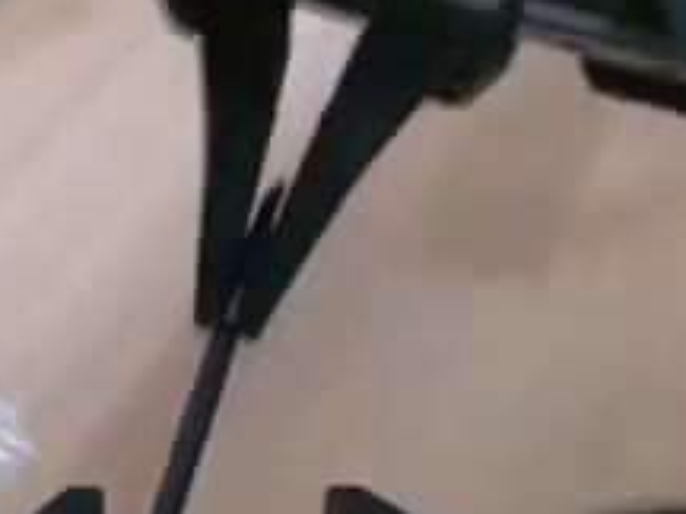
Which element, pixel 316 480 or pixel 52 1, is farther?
pixel 52 1

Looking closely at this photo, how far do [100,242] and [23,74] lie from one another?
141 mm

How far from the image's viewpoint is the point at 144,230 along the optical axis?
36.2 centimetres

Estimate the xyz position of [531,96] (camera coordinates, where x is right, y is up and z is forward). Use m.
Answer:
(0.063, 0.055, 0.391)

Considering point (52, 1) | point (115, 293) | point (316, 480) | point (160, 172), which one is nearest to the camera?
point (316, 480)

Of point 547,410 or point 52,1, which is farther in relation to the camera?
point 52,1

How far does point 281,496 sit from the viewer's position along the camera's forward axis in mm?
266

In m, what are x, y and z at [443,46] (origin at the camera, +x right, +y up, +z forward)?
(0.018, 0.042, 0.221)

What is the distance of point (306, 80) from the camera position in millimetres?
432

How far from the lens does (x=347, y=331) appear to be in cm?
31.0

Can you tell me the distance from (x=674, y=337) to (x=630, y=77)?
0.077 meters

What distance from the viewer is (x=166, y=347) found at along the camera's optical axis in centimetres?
31.4

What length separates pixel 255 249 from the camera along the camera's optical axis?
23.2 cm

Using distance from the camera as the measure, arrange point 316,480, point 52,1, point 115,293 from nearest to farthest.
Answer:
1. point 316,480
2. point 115,293
3. point 52,1

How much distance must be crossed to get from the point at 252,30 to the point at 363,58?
0.024 metres

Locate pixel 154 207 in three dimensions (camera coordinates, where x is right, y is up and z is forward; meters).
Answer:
(-0.069, 0.018, 0.372)

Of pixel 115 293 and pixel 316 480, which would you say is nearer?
pixel 316 480

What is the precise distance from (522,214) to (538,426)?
87mm

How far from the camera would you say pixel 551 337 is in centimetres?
30.1

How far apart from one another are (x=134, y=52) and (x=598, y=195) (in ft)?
0.716

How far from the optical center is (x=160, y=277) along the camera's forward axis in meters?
0.341

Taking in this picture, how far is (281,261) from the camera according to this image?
23.0 cm

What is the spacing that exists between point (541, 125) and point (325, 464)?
0.162m
